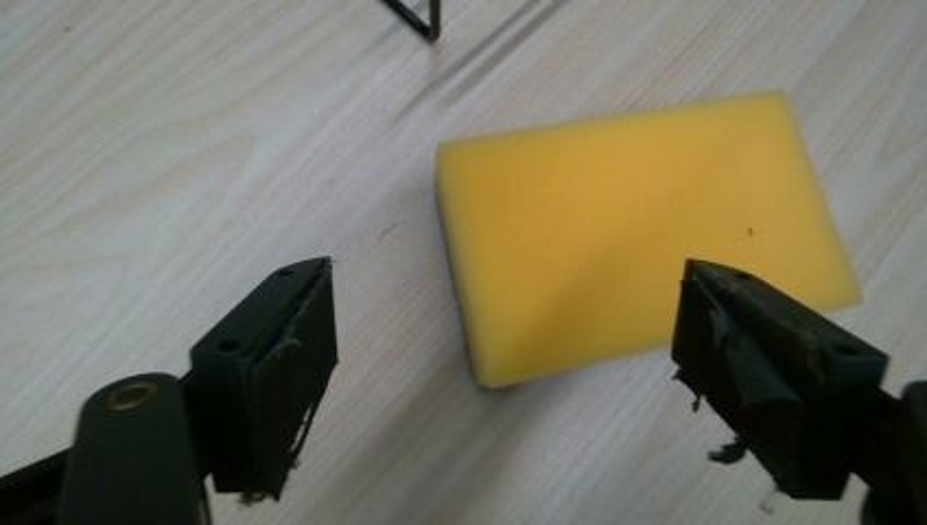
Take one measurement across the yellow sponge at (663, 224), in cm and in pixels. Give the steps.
Real size ~ 12.3 cm
Opposite edges: (454, 268), (818, 192)
Size in the image = sqrt((818 - 454)**2 + (268 - 192)**2) = 372 px
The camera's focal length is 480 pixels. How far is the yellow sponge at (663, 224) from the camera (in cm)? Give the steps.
Depth = focal length * real size / size in the image = 480 * 12.3 / 372 = 15.9 cm
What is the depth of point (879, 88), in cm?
18.6
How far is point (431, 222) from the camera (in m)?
0.16
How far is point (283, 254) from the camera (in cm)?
15.8
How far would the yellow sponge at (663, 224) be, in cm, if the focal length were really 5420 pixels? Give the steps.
Depth = focal length * real size / size in the image = 5420 * 12.3 / 372 = 179.2 cm
